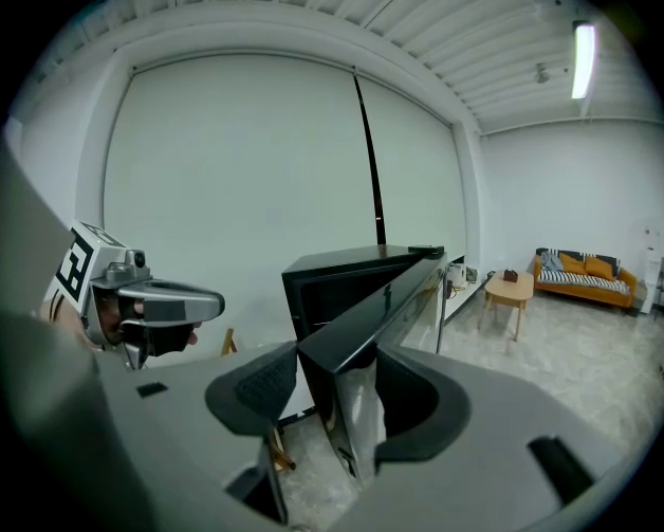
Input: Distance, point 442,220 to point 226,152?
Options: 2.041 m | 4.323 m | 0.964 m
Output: 2.041 m
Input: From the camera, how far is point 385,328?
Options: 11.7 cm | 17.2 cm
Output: 11.7 cm
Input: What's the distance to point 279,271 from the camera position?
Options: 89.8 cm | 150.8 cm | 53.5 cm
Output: 89.8 cm
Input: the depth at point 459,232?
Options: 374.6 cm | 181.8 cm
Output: 181.8 cm
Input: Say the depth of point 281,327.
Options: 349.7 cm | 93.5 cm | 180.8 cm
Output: 93.5 cm
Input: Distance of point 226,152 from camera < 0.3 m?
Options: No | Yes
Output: No
